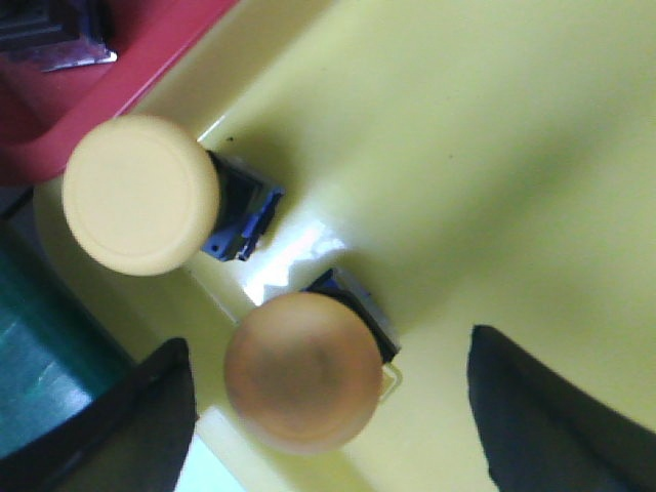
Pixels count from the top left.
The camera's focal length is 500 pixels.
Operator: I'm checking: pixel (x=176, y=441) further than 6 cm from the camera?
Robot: yes
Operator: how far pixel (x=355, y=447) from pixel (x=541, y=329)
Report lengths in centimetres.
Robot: 7.9 cm
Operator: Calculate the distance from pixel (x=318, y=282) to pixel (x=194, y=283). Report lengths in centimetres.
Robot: 4.8 cm
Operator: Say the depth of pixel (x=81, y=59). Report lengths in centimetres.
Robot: 18.3 cm
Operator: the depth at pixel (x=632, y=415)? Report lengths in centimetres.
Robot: 17.6 cm
